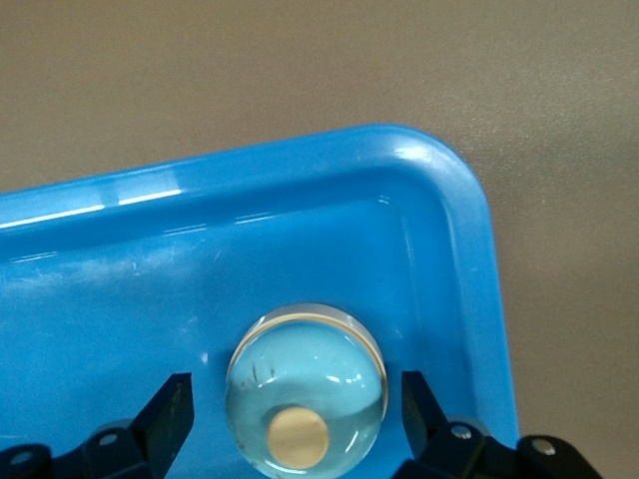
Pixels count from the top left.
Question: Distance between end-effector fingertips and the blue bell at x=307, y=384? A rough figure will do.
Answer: About 0.04 metres.

